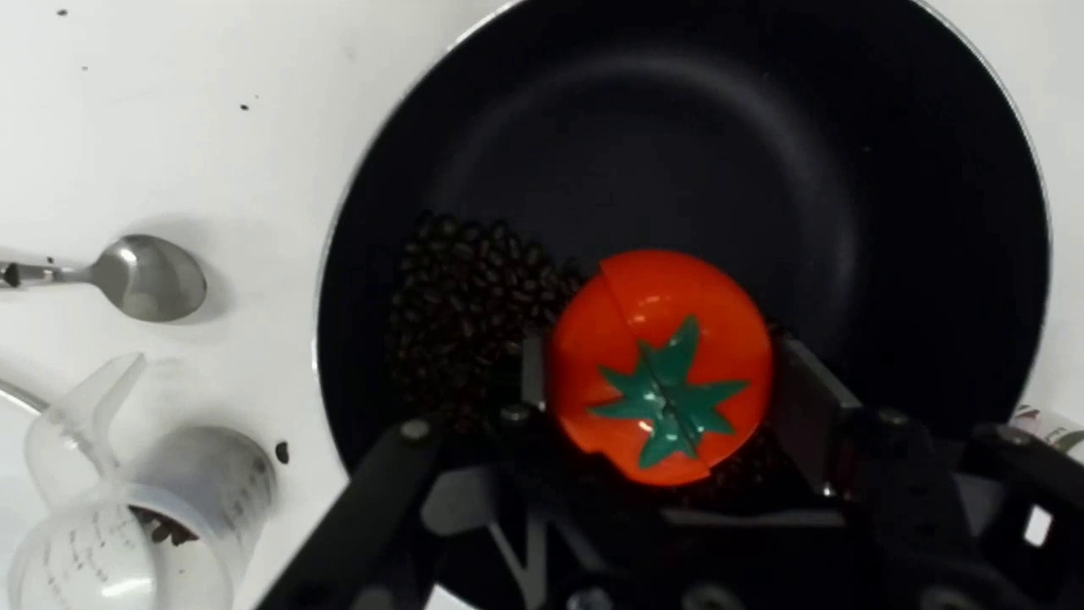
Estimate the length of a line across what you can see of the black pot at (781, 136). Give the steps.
True size ≈ 22.1 cm
Opposite edges: (332, 237), (1044, 203)
Size in the image = √((1044 − 332)² + (237 − 203)²) = 713 px
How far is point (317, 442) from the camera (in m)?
0.322
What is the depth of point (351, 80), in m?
0.282
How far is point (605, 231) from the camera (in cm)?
29.2
